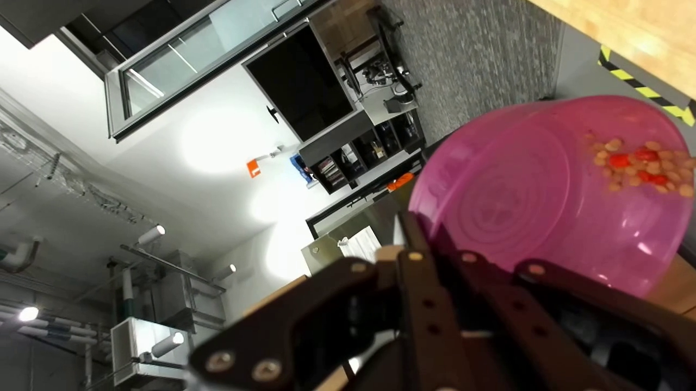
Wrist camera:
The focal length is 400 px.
Seen from the camera, the translucent pink-purple plastic bowl at column 503, row 176 lies at a depth of 0.19 m.
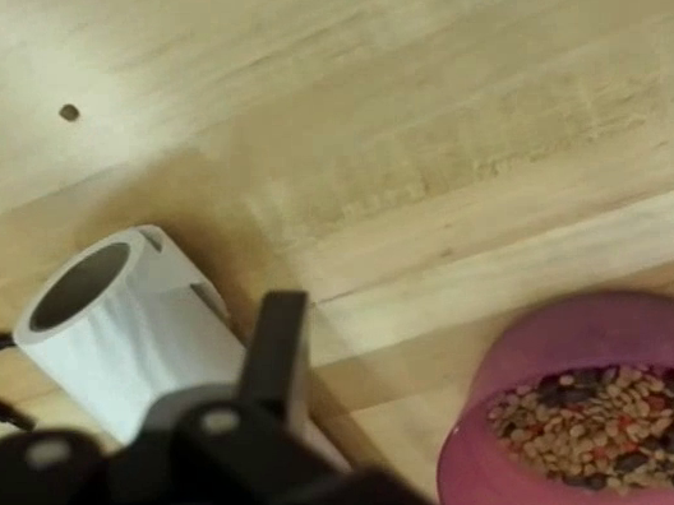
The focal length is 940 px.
Seen from the camera, the white roll at column 139, row 318 lies at a depth of 0.29 m.
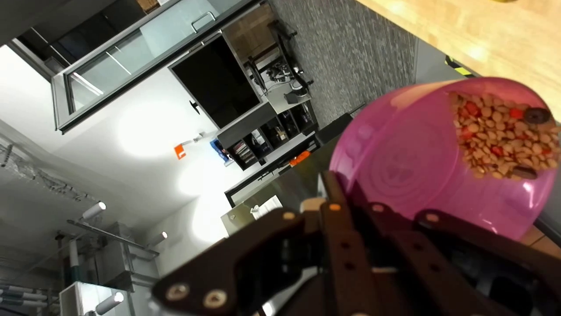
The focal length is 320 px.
Seen from the camera, the purple bowl at column 407, row 144 lies at a depth of 0.19 m.
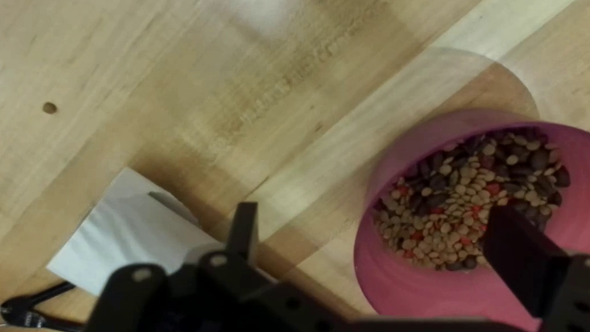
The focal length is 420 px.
Seen from the camera, the white paper roll at column 119, row 236 lies at a depth of 0.18 m.
